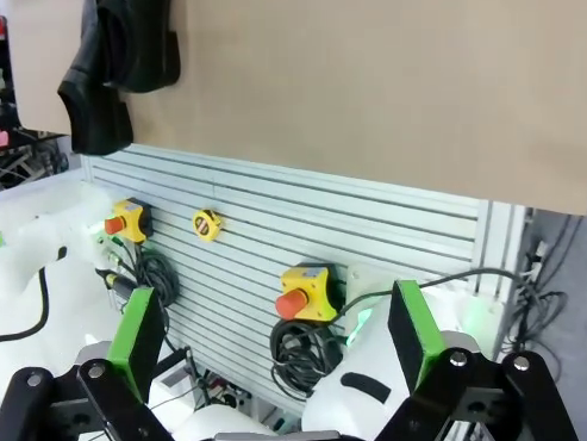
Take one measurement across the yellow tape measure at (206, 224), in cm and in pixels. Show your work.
True span ≈ 6.2 cm
Edges: (195, 213), (217, 235)
Span in the image = √((217 - 195)² + (235 - 213)²) = 31 px
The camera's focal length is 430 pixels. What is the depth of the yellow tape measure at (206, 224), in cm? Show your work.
Distance = focal length × true span / span in the image = 430 × 6.2 / 31 = 86.0 cm
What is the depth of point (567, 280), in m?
1.06
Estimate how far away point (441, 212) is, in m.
0.54
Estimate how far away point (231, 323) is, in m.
0.90
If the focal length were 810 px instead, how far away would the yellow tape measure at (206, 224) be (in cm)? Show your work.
Distance = focal length × true span / span in the image = 810 × 6.2 / 31 = 162.0 cm
